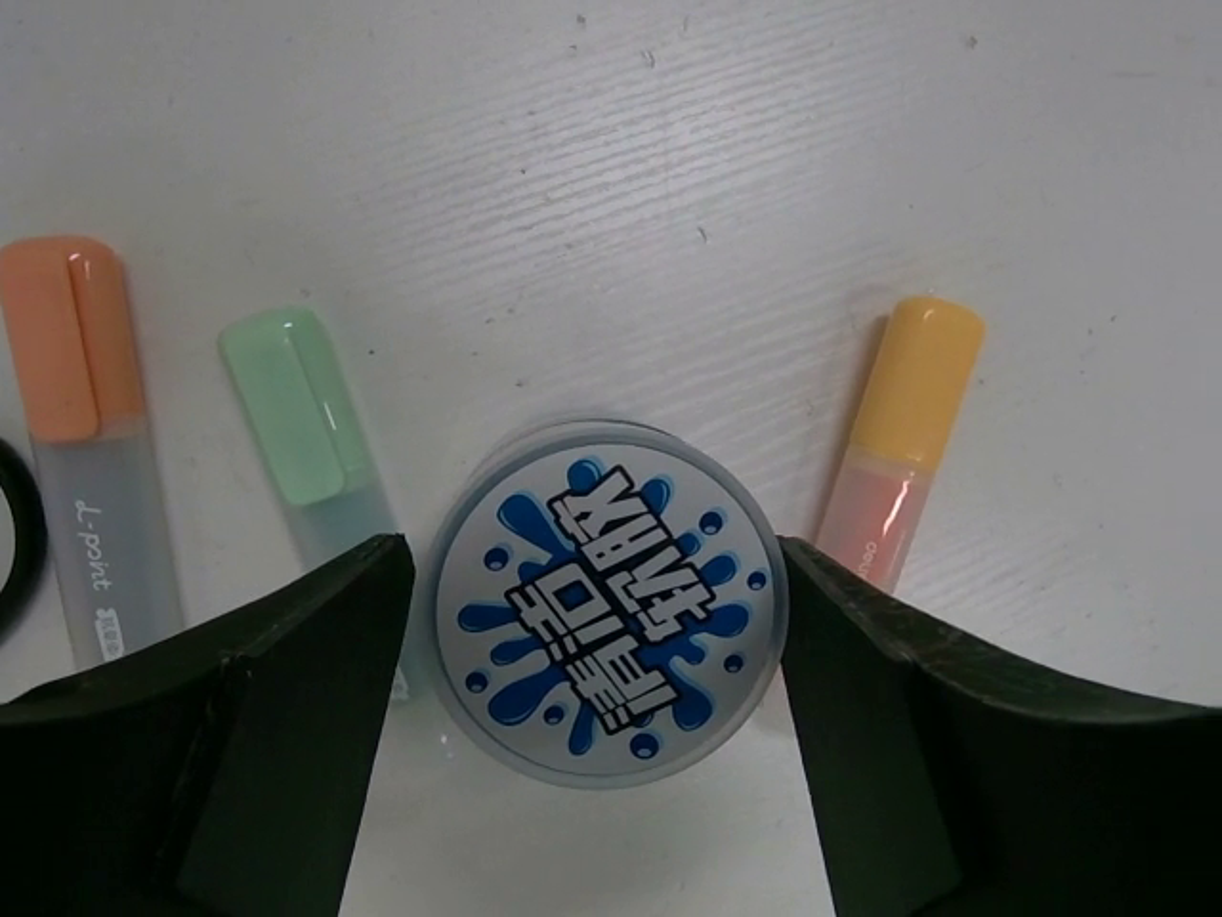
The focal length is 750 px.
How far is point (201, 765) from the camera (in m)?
0.07
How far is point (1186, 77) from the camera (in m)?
0.20
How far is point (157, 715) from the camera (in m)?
0.07
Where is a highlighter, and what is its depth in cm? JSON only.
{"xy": [936, 335], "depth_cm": 18.2}
